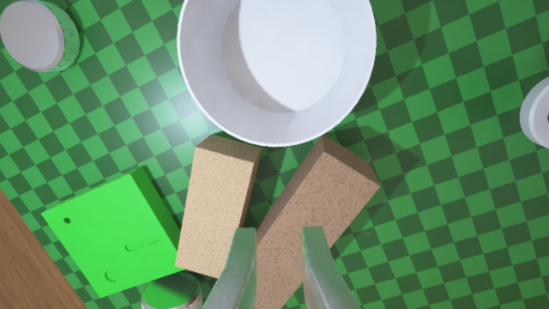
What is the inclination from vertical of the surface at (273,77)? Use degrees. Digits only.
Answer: 90
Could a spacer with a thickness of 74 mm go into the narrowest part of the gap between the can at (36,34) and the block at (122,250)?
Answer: Yes.
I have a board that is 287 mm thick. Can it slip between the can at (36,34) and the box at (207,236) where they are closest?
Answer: No.
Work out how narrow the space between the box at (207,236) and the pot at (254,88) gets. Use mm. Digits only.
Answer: 37
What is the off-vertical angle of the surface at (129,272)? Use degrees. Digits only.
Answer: 90
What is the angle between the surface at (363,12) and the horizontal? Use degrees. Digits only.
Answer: 81
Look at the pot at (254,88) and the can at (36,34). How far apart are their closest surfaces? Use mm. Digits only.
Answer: 177
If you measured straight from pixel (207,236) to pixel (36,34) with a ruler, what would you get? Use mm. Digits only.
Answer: 323
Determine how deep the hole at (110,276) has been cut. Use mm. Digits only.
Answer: 4
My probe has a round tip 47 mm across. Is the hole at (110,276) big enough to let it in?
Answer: No.
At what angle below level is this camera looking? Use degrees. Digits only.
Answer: 71
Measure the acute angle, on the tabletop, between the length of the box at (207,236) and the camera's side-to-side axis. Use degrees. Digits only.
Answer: 76
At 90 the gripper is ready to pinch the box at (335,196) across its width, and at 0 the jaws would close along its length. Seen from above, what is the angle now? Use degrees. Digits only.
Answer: 58
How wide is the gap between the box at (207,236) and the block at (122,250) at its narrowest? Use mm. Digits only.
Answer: 9
